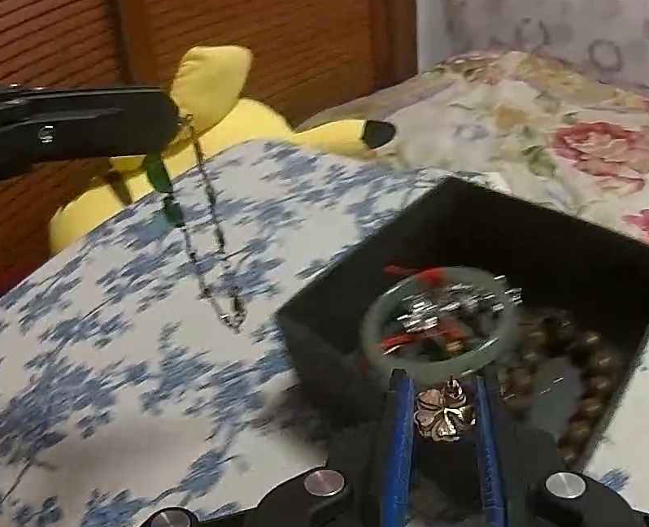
[request] How far does the spot at (453,136) lie from the point of view of this shot (centimeters)? Format: JSON
[reply] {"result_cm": 99.0}
[request] Which is closer: the spot at (12,272), the spot at (80,175)? Format: JSON
[reply] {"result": "spot at (80,175)"}
[request] how far away is the spot at (568,237) from the camera in this shot
Measure in centimeters. Format: JSON
[reply] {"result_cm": 21.5}
[request] Depth reading at the spot at (602,387) (centimeters)? Format: JSON
[reply] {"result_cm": 18.8}
